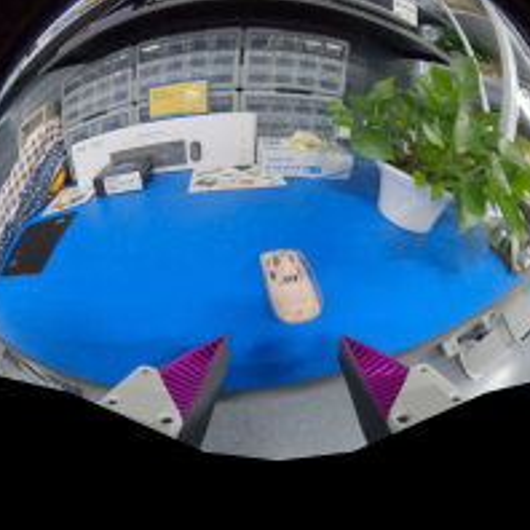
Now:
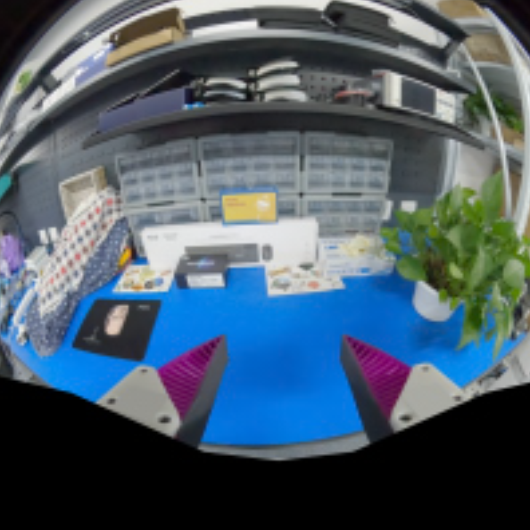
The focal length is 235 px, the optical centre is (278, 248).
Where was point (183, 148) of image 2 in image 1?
[121, 56]
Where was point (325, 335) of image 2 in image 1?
[251, 230]
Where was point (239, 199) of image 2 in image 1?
[167, 90]
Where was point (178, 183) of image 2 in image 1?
[113, 91]
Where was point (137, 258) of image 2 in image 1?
[71, 181]
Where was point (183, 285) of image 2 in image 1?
[101, 192]
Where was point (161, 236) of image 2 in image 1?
[89, 146]
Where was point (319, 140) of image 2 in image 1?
[263, 35]
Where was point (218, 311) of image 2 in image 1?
[127, 212]
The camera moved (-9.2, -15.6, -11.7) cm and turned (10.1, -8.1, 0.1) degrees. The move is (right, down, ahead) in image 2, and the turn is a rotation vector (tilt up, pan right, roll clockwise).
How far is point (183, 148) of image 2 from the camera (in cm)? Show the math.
Match in image 1: (121, 56)
Lens distortion: too large to triangulate
Depth ≈ 57.9 cm
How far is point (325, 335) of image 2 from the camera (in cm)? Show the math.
Match in image 1: (251, 230)
Lens distortion: too large to triangulate
Depth ≈ 48.4 cm
